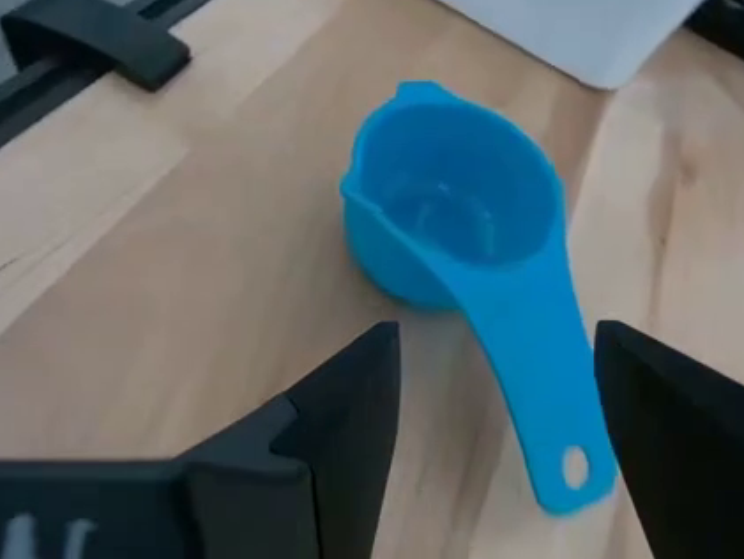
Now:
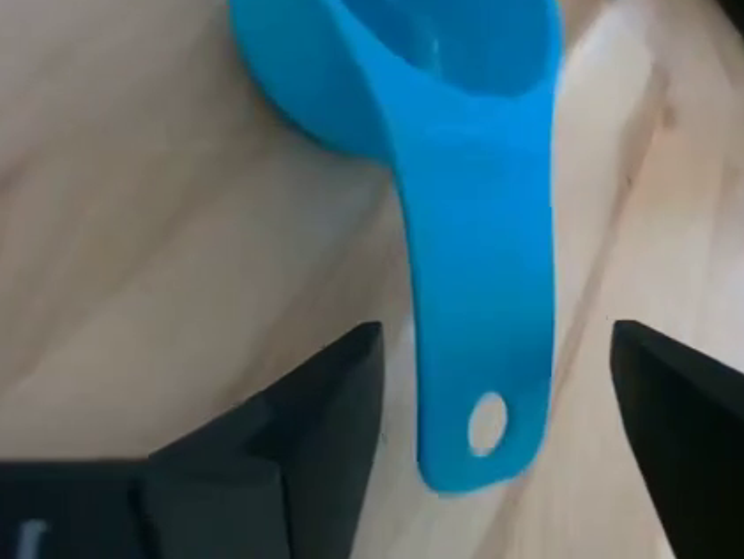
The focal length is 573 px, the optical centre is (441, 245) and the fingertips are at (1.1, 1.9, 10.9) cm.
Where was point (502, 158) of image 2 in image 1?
[537, 298]
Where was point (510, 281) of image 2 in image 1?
[563, 373]
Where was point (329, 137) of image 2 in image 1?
[421, 302]
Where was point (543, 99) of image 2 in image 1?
[556, 247]
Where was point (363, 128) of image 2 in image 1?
[445, 302]
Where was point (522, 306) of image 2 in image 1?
[575, 386]
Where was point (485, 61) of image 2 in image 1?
[516, 219]
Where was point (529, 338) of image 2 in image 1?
[586, 405]
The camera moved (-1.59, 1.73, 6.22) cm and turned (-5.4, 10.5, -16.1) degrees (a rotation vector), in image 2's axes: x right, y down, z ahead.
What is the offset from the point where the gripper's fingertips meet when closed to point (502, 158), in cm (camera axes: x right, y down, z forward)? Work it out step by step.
Match in image 1: (537, 298)
Lens distortion: small
Corrected for the turn = (537, 298) rotated by (5.4, -10.5, 16.1) degrees = (422, 254)
Shift in y = 254 - 158 = 96 px
Pixels from centre = 254 - 245 = 9 px
Depth = (focal length * move down - pixels from centre * move ahead) / shift = (573 * 1.73 - 9 * 6.22) / 96 = (991.29 - 55.98) / 96 = 935.31 / 96 = 9.7 cm
Right of the camera = (x - centre x) * depth / focal length = (502 - 441) * 9.7 / 573 = 1.0 cm
Down from the camera = (y - centre y) * depth / focal length = (158 - 245) * 9.7 / 573 = -1.5 cm
From the fingertips = (right, down, depth) - fingertips = (1.0, -1.5, 9.7) - (1.1, 1.9, 10.9) = (-0.1, -3.4, -1.2) cm
Between the fingers? no
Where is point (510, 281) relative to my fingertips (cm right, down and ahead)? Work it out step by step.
Match in image 1: (563, 373)
Lens distortion: small
Corrected for the turn = (563, 373) rotated by (5.4, -10.5, 16.1) degrees = (425, 330)
Shift in x = 425 - 510 = -85 px
Pixels from centre = 425 - 441 = -16 px
Depth = (focal length * move right - pixels from centre * move ahead) / shift = (573 * (-1.59) - (-16) * 6.22) / (-85) = (-911.07 - (-99.52)) / (-85) = -811.55 / (-85) = 9.5 cm
Right of the camera = (x - centre x) * depth / focal length = (510 - 441) * 9.5 / 573 = 1.1 cm
Down from the camera = (y - centre y) * depth / focal length = (281 - 245) * 9.5 / 573 = 0.6 cm
From the fingertips = (right, down, depth) - fingertips = (1.1, 0.6, 9.5) - (1.1, 1.9, 10.9) = (0.0, -1.3, -1.4) cm
Between the fingers? maybe
